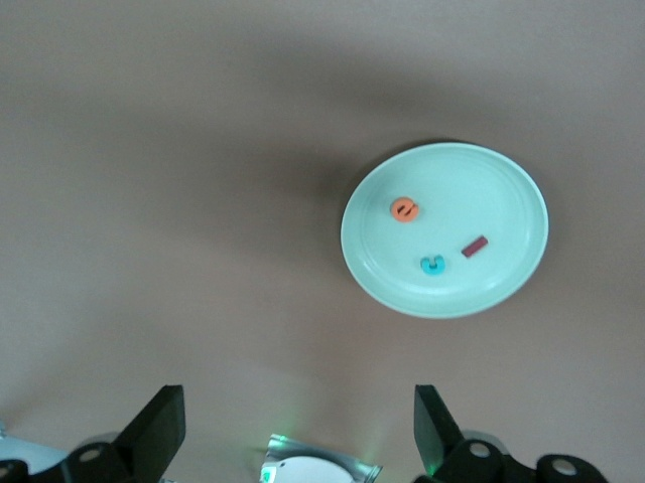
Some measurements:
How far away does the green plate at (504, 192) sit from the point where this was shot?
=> 368 millimetres.
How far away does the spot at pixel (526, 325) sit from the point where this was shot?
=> 453 millimetres.
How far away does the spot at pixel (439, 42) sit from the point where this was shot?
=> 317 millimetres.
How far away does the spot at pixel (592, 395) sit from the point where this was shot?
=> 495 millimetres.
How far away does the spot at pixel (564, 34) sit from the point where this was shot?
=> 302 millimetres.
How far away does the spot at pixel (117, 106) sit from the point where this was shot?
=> 388 millimetres.
